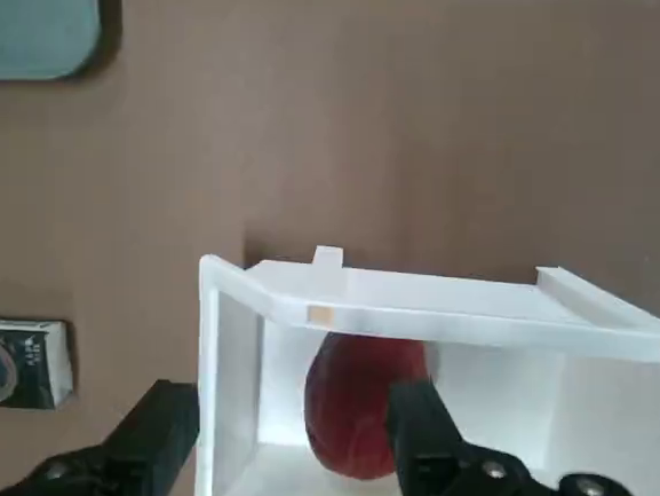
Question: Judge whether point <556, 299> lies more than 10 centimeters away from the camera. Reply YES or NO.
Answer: YES

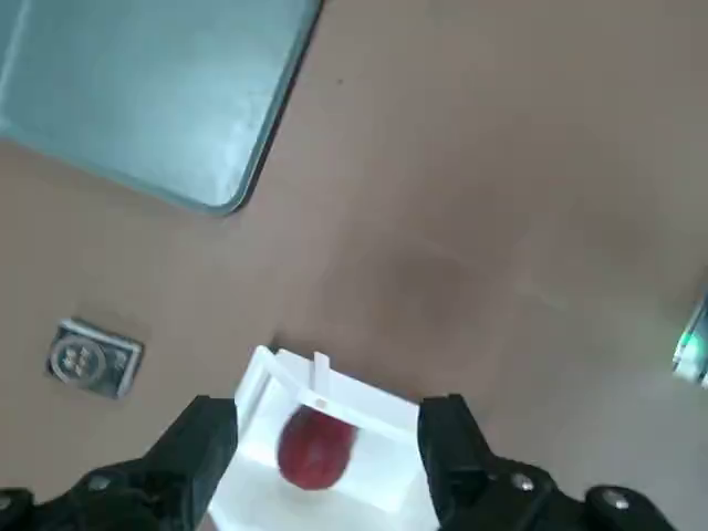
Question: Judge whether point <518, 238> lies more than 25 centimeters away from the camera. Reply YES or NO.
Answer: YES

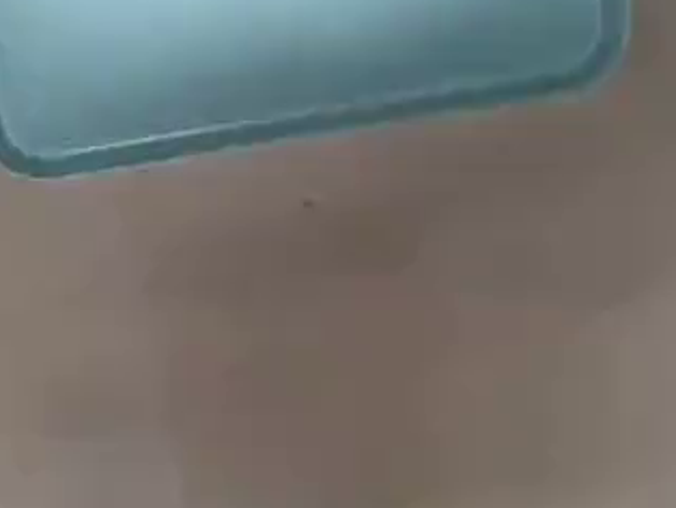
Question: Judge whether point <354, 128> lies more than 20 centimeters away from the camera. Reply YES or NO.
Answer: YES

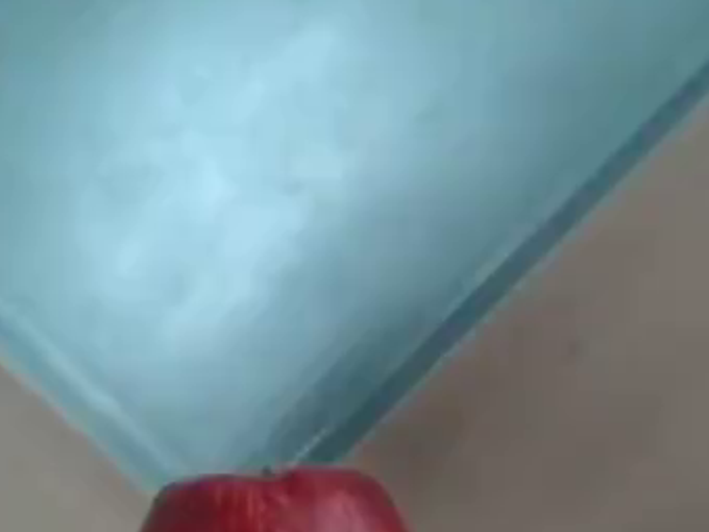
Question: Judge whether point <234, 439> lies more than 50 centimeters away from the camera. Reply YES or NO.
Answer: NO

